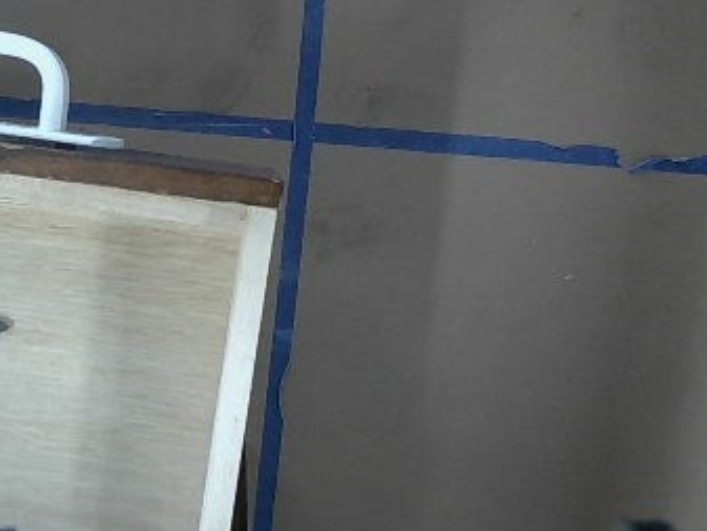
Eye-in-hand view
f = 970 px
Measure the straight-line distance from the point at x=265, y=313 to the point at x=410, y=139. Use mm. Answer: 113 mm
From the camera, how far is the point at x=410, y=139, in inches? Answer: 18.6 in
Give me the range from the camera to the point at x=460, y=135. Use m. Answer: 0.475 m
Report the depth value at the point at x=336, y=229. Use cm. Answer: 48.2 cm
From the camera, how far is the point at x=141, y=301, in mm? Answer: 354 mm
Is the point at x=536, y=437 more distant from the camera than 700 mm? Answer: no
